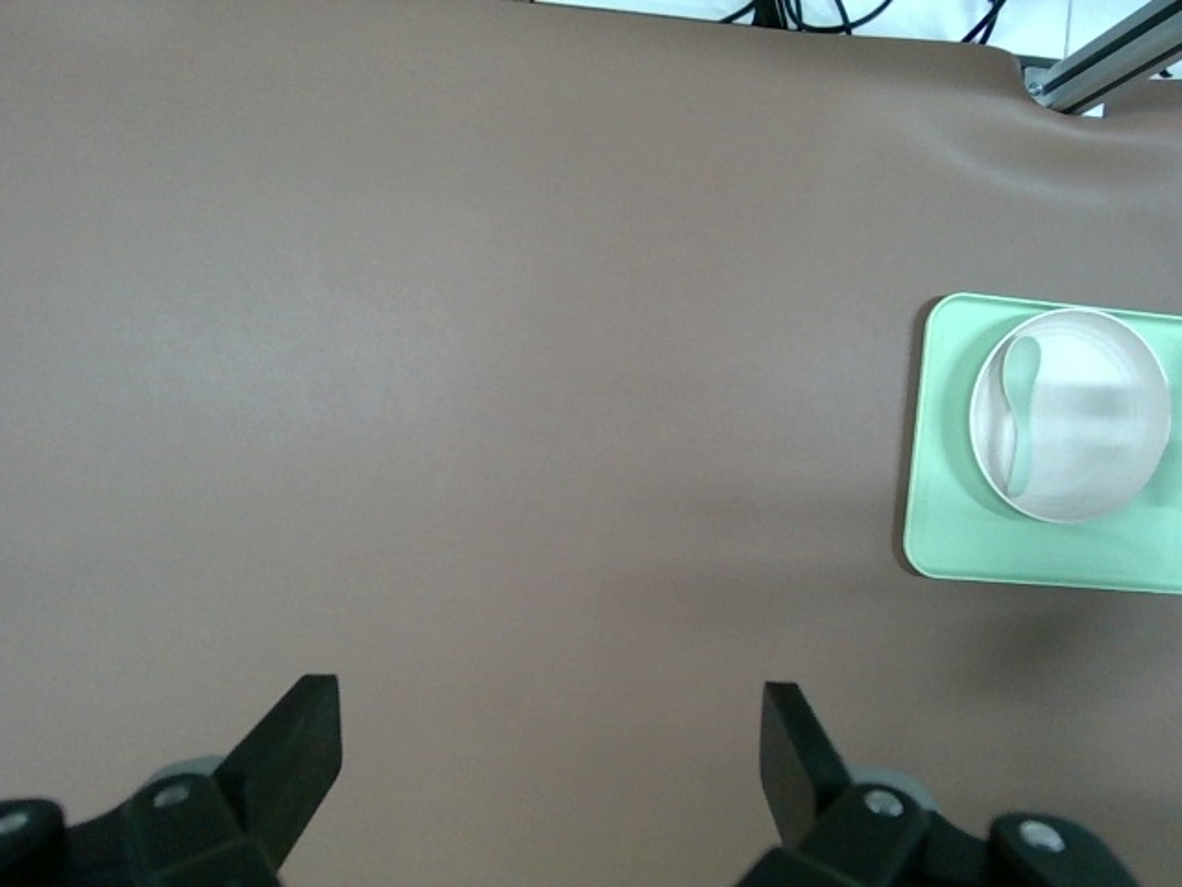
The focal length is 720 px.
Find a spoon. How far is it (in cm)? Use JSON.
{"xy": [1024, 355], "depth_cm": 65.6}
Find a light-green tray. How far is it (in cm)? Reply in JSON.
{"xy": [963, 534], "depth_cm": 67.0}
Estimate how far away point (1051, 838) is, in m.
0.096
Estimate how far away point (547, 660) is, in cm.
64.8
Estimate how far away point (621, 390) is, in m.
0.643
